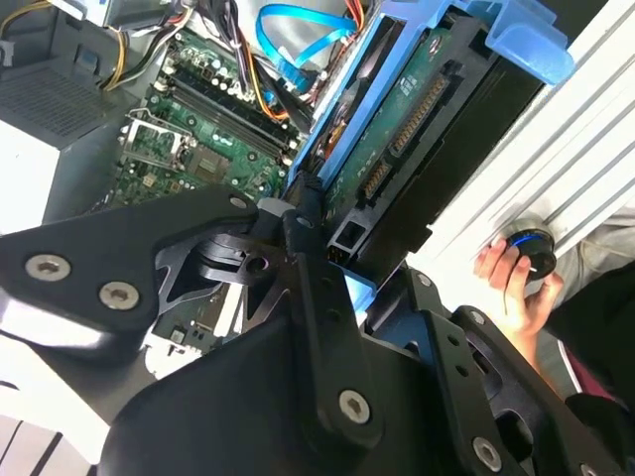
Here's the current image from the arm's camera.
Estimate how far from the lens the disk located at [417, 130] is. Tell me briefly. Approximately 106 mm.
Report the depth difference of the point at [483, 208] with respect to the point at [55, 376]. Tell me briefly. Roughly 428 mm farther from the camera.
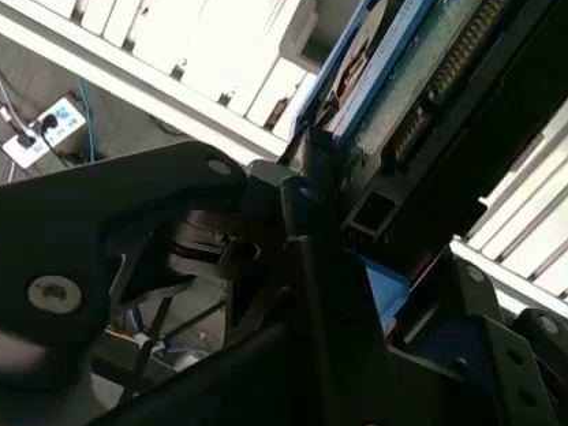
Estimate how far from the lens the point at [224, 37] is. Tell me briefly. Approximately 405 mm.
Report the depth difference of the point at [283, 119] with respect to the point at [149, 272]. Tell me briefly. Roughly 327 mm farther from the camera.
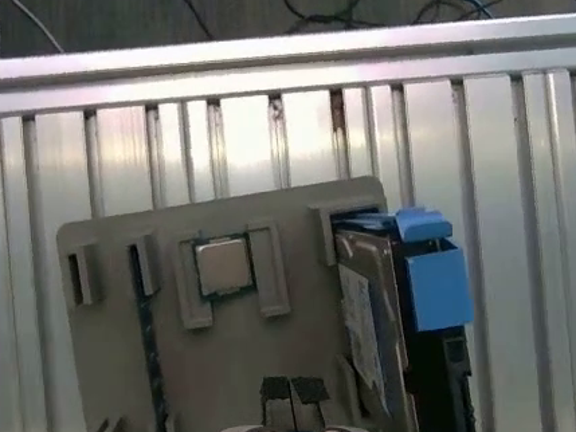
Estimate how far from the lens the point at [394, 283] is. Tell me briefly. Approximately 193 mm.
